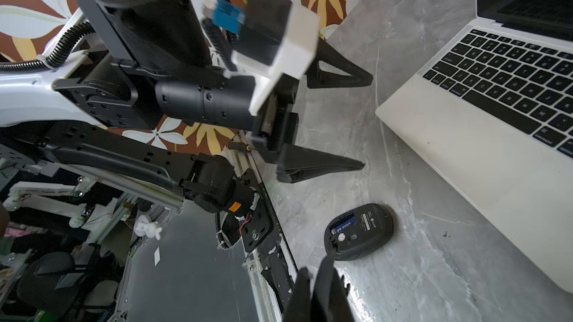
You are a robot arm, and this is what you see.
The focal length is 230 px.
Q1. Find a black mouse. Give the pixel, then the depth in inches.
A1. (358, 231), 11.7 inches

